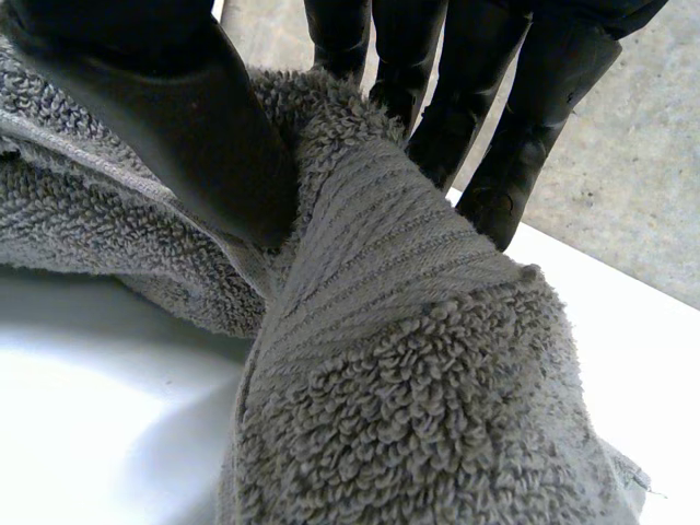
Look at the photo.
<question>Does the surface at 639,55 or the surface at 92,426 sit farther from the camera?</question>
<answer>surface at 639,55</answer>
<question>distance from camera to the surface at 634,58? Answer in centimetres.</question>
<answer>54.9</answer>
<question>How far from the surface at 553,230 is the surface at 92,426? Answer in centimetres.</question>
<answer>61.5</answer>
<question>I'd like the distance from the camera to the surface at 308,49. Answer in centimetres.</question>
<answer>80.4</answer>
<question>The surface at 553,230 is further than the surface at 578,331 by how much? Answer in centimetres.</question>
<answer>19.4</answer>
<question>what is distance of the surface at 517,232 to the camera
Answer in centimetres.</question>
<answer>60.7</answer>
